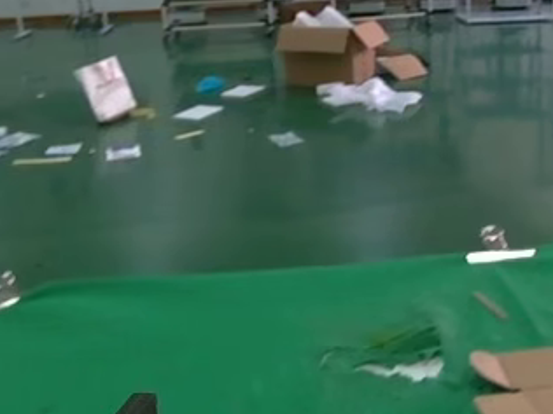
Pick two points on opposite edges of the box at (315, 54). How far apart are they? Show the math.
True size ≈ 62.5 cm
Edges: (282, 56), (375, 52)
Size in the image = √((375 - 282)² + (56 - 52)²) = 93 px
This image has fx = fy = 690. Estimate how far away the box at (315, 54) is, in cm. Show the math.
Distance from the camera = focal length · true size / size in the image = 690 · 62.5 / 93 = 463.7 cm
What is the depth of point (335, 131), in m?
3.797
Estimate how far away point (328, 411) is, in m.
0.534
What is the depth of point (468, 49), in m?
5.704
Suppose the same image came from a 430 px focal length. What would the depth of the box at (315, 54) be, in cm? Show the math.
Distance from the camera = focal length · true size / size in the image = 430 · 62.5 / 93 = 289.0 cm
